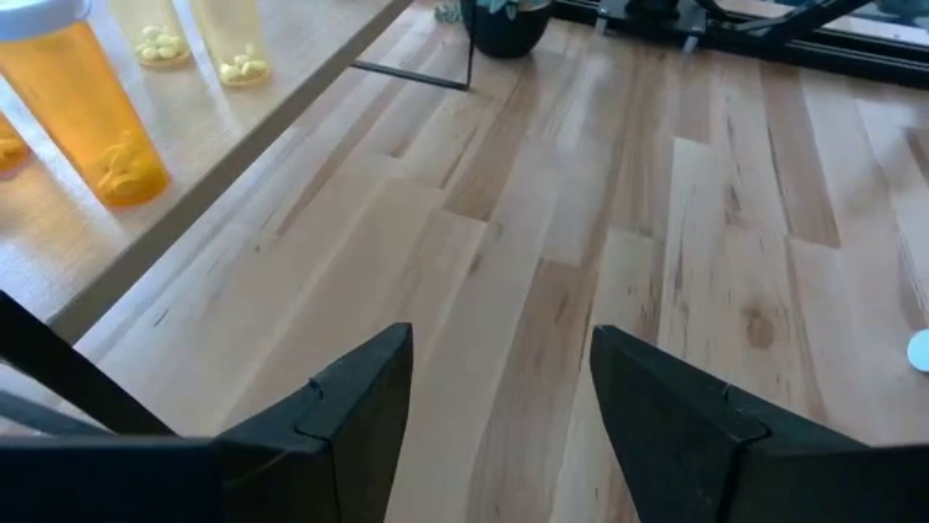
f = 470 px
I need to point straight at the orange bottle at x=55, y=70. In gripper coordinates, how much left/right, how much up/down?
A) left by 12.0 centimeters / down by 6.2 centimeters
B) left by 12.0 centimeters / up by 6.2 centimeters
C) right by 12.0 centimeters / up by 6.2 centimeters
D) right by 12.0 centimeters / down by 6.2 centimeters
B)
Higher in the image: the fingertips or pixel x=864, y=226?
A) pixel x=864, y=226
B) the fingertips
A)
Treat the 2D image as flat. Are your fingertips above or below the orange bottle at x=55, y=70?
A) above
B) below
B)
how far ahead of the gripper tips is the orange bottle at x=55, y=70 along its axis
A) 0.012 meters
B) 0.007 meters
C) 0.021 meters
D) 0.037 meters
D)
